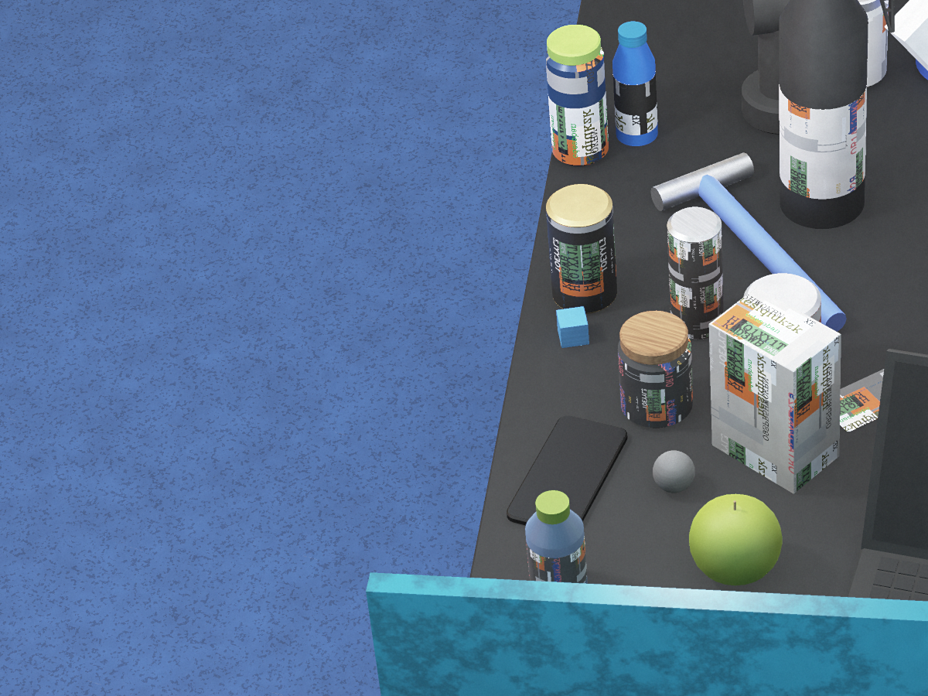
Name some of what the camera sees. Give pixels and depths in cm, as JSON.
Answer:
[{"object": "hammer", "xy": [738, 219], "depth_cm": 296.0}, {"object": "can", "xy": [581, 247], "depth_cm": 284.2}]

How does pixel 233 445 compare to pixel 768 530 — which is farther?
pixel 233 445

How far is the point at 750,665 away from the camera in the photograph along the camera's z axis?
7.198 ft

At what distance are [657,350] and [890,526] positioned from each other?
279 millimetres

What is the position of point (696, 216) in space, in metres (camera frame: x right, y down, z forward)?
(0.226, -0.128, 2.797)

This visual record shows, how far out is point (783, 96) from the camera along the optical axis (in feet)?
9.502

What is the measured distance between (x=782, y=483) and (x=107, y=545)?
120.0cm

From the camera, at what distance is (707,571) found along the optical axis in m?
2.583

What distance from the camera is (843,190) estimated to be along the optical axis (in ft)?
9.666

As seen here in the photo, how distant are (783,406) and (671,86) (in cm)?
65.0

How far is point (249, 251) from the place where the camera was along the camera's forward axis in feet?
13.252

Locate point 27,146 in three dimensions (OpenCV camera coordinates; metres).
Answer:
(-0.647, -0.299, 4.261)

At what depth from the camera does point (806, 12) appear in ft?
9.252

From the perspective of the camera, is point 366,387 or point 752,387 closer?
point 752,387

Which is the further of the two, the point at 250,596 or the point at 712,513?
the point at 250,596

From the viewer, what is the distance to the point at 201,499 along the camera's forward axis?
12.057 ft

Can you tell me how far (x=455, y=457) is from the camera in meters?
3.697

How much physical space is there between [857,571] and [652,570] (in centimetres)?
18.6
